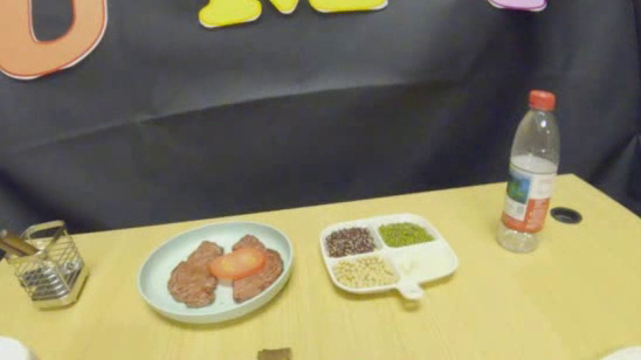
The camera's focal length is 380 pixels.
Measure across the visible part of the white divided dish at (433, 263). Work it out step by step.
Actual size ~ 16.9 cm
Edges: (323, 257), (456, 257)
Size in pixels = 456 - 323 = 133 px
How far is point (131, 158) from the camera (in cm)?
67.3
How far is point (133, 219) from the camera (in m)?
0.730
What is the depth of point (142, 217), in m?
0.731
